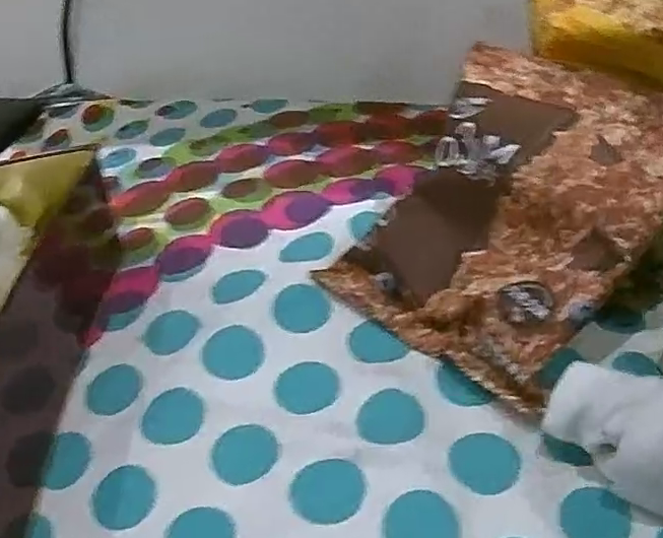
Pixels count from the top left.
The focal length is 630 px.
The depth of the surface at x=361, y=5 minus the depth of the surface at x=113, y=450 comes out to 16.8 centimetres.
The surface at x=303, y=387 and the surface at x=225, y=14 differ in depth, and the closer of them is the surface at x=303, y=387.
Between the surface at x=322, y=333 and the surface at x=269, y=115, the greater distance from the camera belongs to the surface at x=269, y=115.
As the crow flies, the surface at x=303, y=387 to the surface at x=361, y=5 is 26.3 centimetres.
The actual distance between the surface at x=225, y=14 and the surface at x=269, y=115 is close to 8.1 centimetres.
The surface at x=515, y=150 is at a depth of 22.1 centimetres.
